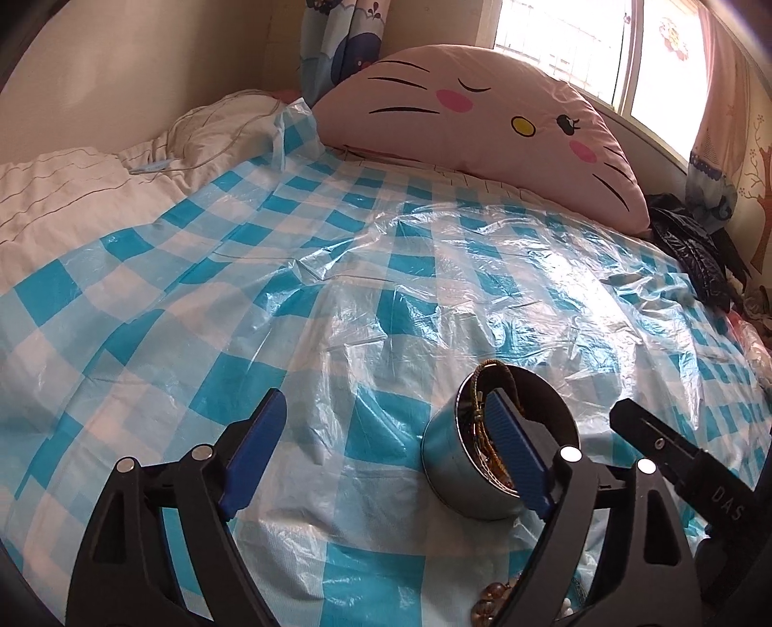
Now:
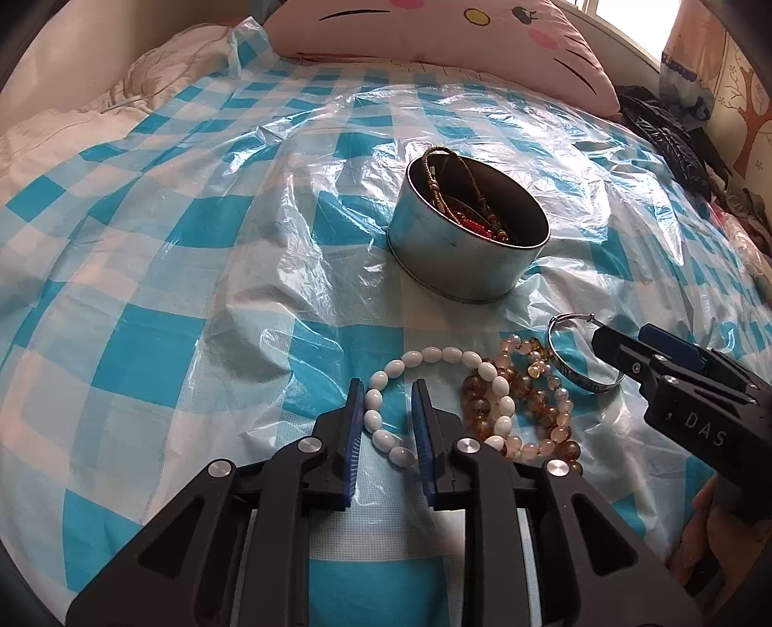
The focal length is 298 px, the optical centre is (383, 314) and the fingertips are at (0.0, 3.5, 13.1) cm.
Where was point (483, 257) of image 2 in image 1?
[503, 500]
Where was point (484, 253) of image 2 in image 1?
[504, 498]
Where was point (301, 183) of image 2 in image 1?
[338, 371]
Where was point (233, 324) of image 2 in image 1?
[267, 543]
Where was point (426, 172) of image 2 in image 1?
[474, 398]
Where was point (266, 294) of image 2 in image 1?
[299, 516]
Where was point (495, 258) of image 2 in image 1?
[513, 502]
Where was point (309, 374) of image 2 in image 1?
[341, 598]
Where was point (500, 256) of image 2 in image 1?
[517, 503]
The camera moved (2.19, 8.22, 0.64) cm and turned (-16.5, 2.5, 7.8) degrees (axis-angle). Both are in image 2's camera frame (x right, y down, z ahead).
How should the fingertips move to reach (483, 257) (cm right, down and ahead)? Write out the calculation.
Same point in image 1: (503, 500)
Lens distortion: too large to triangulate
Estimated depth: about 14.5 cm
Right of the camera: about 5.1 cm
Down from the camera: about -2.9 cm
Offset = (right, down, depth) - fingertips = (5.1, -2.9, 14.5) - (0.0, 3.5, 13.1) = (5.1, -6.4, 1.4) cm
Is that point where the fingertips would close? no
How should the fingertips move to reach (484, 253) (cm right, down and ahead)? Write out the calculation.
Same point in image 1: (504, 498)
Lens distortion: too large to triangulate
Estimated depth: about 14.3 cm
Right of the camera: about 5.1 cm
Down from the camera: about -3.1 cm
Offset = (right, down, depth) - fingertips = (5.1, -3.1, 14.3) - (0.0, 3.5, 13.1) = (5.1, -6.6, 1.2) cm
Is that point where the fingertips would close? no
